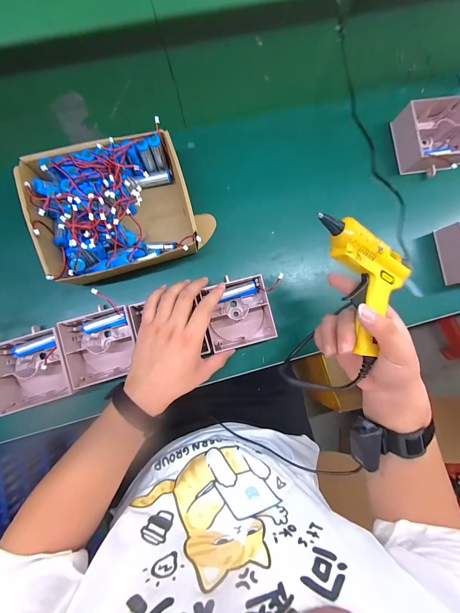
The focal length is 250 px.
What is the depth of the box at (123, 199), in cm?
38.6
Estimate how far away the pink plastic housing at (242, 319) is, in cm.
40.2
